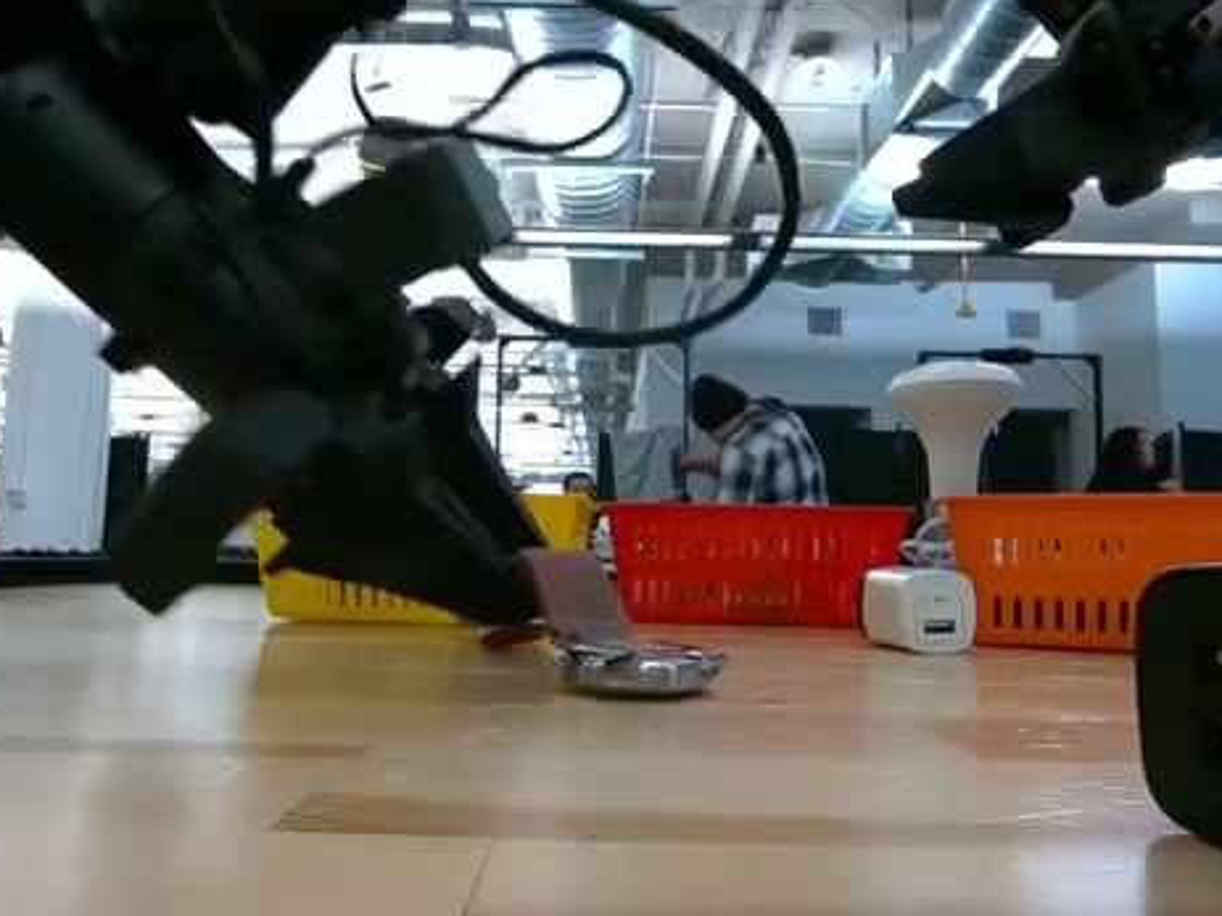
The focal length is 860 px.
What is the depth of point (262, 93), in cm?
23.7
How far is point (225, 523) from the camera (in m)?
0.181
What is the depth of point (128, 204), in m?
0.230
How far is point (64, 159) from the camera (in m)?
0.228
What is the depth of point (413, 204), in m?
0.223
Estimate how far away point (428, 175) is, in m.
0.221
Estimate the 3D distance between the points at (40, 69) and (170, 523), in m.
0.137
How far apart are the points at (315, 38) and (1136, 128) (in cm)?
27.7
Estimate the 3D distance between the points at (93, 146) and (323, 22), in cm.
6.9
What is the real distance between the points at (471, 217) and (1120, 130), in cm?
24.5
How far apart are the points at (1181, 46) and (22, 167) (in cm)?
36.2
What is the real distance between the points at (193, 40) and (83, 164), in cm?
4.5
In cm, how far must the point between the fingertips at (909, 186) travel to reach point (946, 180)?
2.1
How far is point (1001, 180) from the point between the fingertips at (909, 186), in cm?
3.5
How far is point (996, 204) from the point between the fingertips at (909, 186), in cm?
4.6
